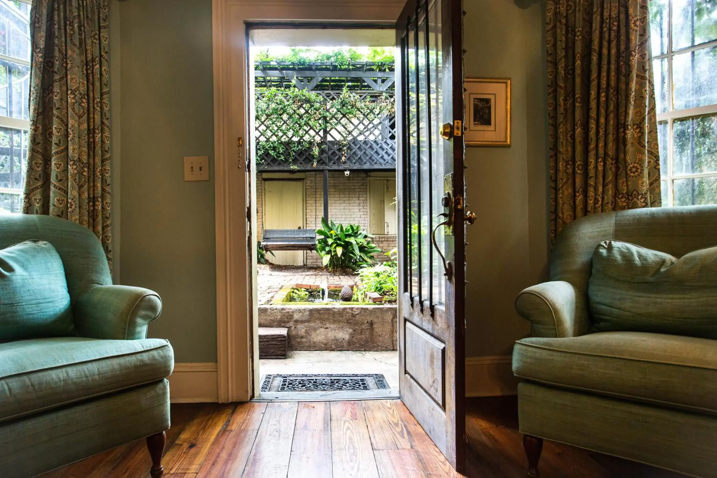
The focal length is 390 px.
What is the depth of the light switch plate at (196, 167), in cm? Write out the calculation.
Edges: (184, 168), (208, 168)
Actual size ≈ 12.8 cm
Apparent size = 208 - 184 = 24 px
Distance from the camera = focal length · actual size / apparent size = 390 · 12.8 / 24 = 208.0 cm
